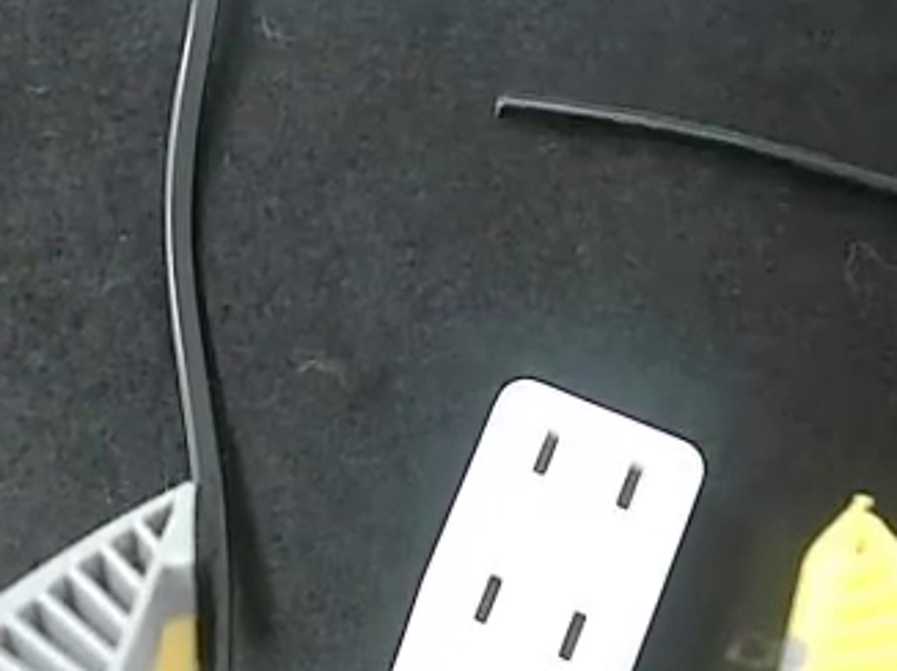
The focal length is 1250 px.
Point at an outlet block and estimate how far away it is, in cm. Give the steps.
Location: (551, 589)
Opposite edges: (428, 564), (640, 649)
Span in the image = √((640 − 428)² + (649 − 564)²) = 228 px
Actual span ≈ 2.9 cm
Depth = focal length × actual span ÷ span in the image = 1250 × 2.9 ÷ 228 = 15.9 cm
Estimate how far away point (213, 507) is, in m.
0.19
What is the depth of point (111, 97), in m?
0.21
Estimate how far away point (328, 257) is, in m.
0.20
